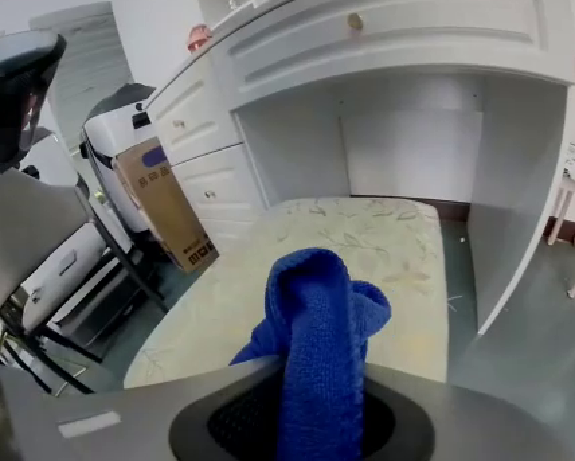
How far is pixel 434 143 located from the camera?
0.68 meters

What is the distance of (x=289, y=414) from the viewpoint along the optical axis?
0.06 meters

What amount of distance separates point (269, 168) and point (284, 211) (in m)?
0.29

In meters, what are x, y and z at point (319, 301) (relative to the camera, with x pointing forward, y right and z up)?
(0.091, 0.015, -0.034)

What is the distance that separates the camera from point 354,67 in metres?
0.26

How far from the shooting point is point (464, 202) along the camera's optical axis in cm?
72.2

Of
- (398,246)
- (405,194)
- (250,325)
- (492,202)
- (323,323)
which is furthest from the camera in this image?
(405,194)

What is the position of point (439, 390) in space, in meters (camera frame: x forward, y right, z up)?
(0.049, 0.056, -0.059)

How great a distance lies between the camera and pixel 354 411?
55 mm

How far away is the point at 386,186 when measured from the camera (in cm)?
91.2

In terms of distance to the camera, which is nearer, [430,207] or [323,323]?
[323,323]

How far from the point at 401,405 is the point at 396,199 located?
23.4 cm

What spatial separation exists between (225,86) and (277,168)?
0.24 metres

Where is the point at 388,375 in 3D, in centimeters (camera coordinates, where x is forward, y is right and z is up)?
(6.7, 4.3, -6.2)

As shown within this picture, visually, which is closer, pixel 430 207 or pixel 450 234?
pixel 430 207

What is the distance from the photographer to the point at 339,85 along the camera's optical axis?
2.503ft

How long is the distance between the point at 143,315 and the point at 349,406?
1180 millimetres

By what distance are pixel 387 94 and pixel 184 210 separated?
1.06 meters

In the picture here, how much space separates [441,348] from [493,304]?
482 millimetres

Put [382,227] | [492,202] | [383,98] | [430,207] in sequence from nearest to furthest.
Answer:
[382,227]
[430,207]
[492,202]
[383,98]

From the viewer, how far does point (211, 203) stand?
682 millimetres

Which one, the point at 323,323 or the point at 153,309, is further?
the point at 153,309

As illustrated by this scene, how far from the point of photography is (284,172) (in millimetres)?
587
